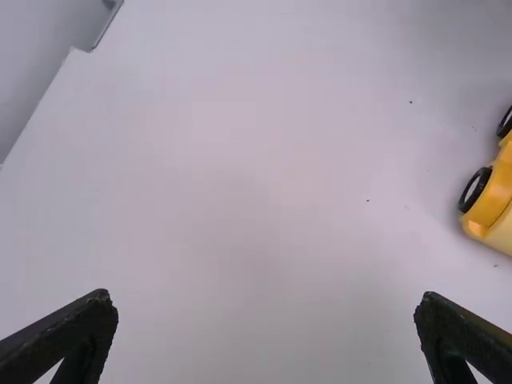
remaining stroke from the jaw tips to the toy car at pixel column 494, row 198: 6 centimetres.
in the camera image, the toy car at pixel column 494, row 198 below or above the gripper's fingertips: Above.
